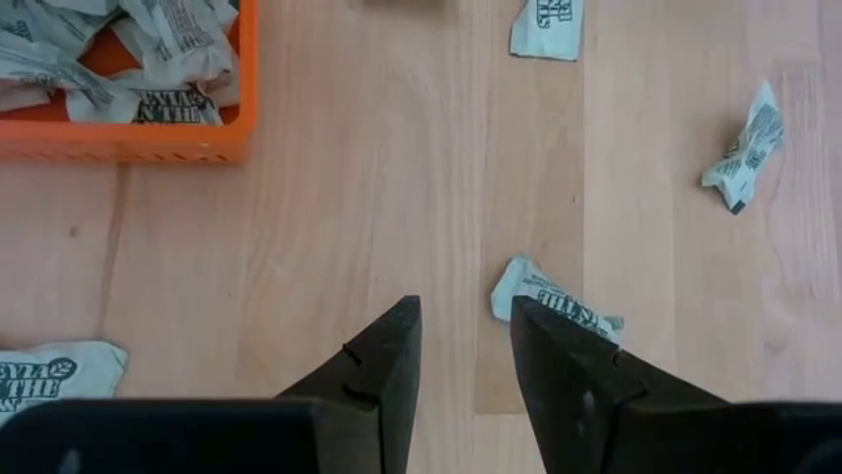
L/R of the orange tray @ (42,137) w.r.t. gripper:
Left
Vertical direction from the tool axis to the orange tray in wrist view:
Up
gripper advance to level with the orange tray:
21 millimeters
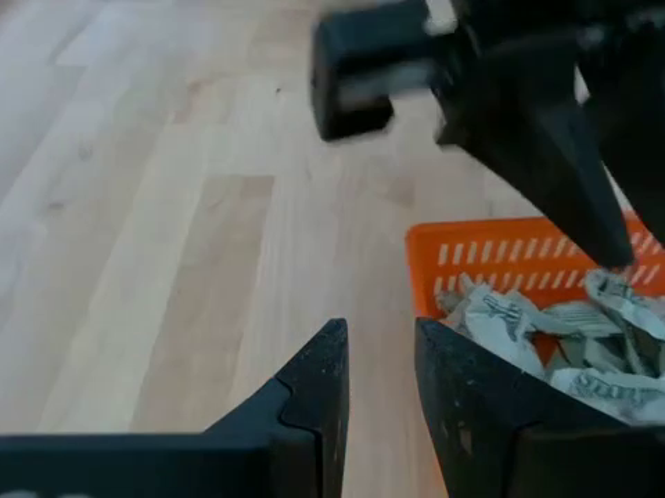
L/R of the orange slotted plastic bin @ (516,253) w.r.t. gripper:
Right
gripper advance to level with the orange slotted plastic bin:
108 millimeters
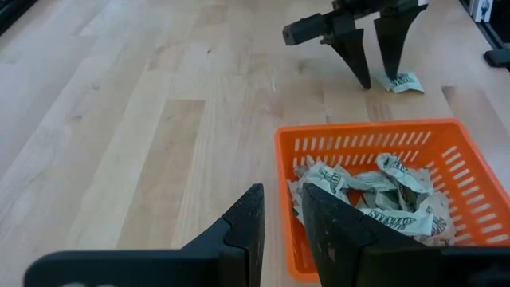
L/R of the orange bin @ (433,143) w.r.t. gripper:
Right
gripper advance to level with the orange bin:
114 millimeters
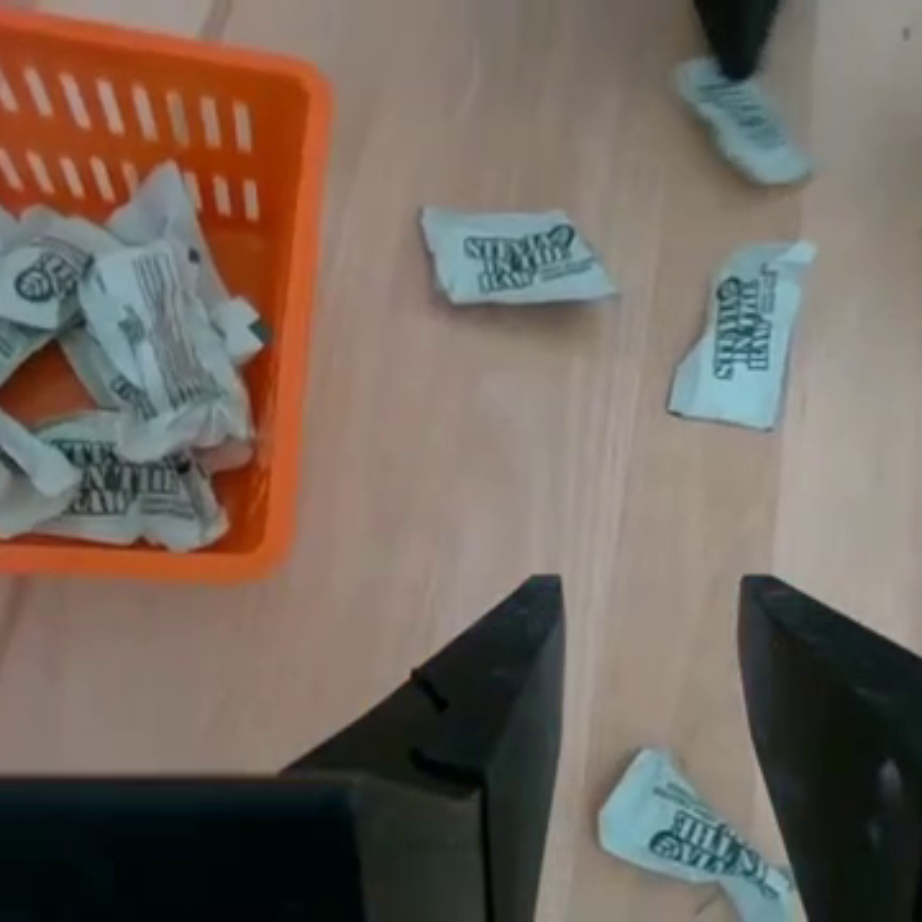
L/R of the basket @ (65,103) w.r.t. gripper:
Left
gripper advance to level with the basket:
103 millimeters
